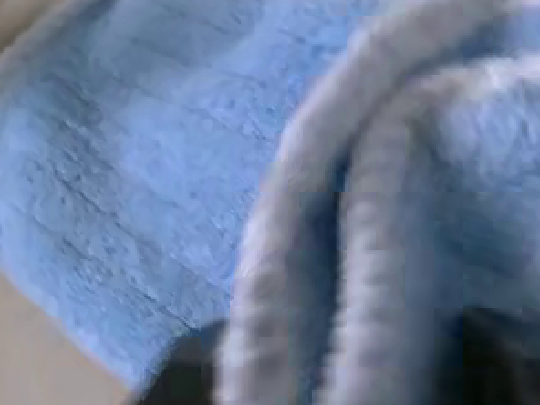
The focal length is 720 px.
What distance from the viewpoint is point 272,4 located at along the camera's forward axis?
0.574 ft

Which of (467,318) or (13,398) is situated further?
(13,398)

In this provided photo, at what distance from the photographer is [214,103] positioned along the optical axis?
0.15 m

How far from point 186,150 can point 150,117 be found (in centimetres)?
2.1

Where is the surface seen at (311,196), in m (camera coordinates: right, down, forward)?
(0.005, -0.001, 0.084)

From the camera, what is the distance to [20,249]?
0.569ft

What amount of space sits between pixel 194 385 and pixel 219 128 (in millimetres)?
81

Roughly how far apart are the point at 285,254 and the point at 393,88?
0.03m

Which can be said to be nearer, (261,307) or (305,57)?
(261,307)

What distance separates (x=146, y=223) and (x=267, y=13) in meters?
0.06

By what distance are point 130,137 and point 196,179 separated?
0.03 meters

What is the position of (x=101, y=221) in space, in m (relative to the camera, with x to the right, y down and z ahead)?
(-0.036, 0.004, 0.156)

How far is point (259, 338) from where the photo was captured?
0.07m

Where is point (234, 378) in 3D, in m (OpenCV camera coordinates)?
(-0.003, 0.017, 0.068)

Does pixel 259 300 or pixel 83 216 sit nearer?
pixel 259 300

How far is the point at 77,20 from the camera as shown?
0.22 meters

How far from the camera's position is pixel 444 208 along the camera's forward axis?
0.09m

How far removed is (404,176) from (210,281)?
0.05 meters

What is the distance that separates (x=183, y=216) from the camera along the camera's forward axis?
0.14 meters

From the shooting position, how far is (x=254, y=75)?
0.488 ft

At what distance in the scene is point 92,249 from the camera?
154 millimetres
